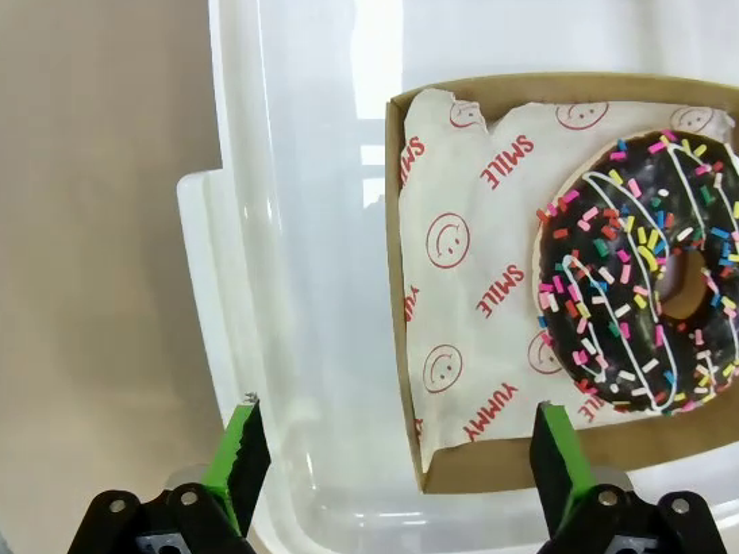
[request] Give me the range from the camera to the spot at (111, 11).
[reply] 6.0 in.
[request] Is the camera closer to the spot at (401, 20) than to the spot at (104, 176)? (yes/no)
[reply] Yes.
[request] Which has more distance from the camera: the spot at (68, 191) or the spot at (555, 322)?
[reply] The spot at (68, 191).
